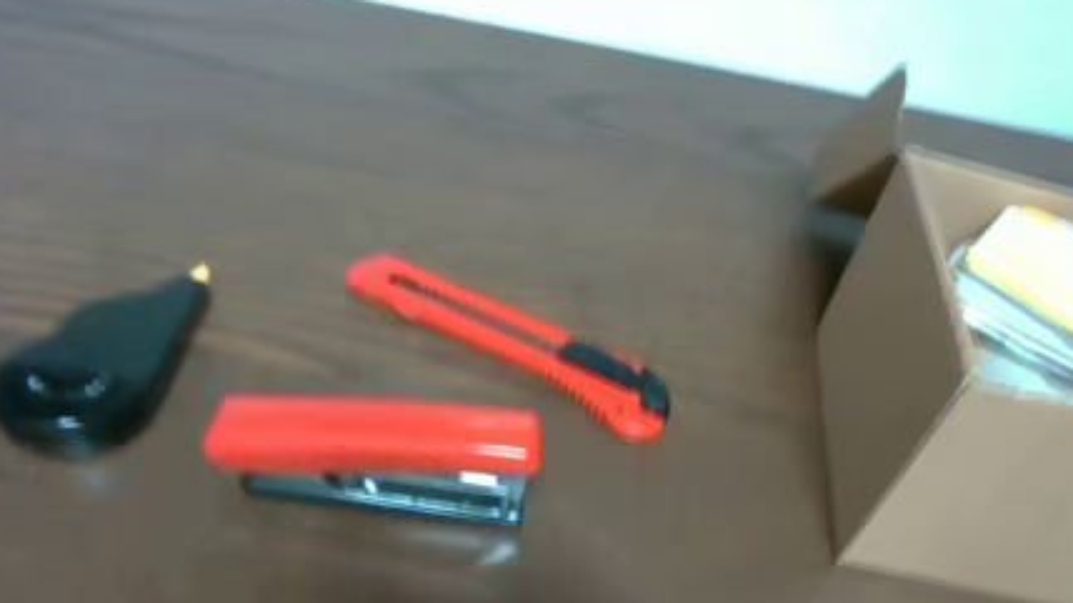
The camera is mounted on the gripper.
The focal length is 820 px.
the stapler at pixel (438,461) vs the red box cutter at pixel (611,381) nearer: The stapler
the stapler at pixel (438,461) measured length: 10.3cm
